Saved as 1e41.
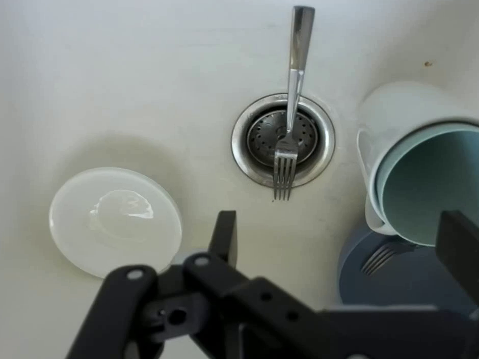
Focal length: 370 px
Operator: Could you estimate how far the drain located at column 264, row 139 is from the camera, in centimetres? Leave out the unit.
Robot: 40.6
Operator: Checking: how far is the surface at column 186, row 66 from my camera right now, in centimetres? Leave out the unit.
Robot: 37.0
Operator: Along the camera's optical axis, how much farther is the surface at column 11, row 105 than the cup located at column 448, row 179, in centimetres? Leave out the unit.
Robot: 10.6
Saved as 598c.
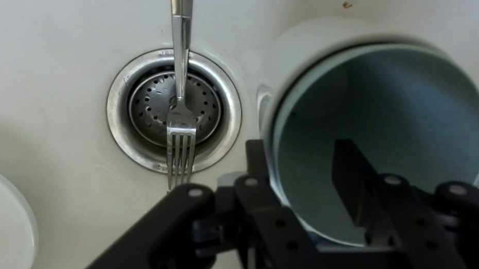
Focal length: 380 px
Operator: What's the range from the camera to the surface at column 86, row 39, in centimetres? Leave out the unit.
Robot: 28.6
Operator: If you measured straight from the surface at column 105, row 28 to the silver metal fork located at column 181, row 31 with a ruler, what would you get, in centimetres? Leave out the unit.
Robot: 5.7
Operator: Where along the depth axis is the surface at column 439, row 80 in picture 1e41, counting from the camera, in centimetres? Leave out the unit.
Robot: 35.7
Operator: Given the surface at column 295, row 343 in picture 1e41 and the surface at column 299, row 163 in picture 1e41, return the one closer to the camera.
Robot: surface at column 295, row 343 in picture 1e41
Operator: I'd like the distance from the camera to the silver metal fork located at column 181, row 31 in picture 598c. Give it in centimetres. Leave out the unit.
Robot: 28.8
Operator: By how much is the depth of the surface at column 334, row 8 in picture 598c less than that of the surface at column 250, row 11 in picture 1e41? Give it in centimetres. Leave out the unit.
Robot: 5.3
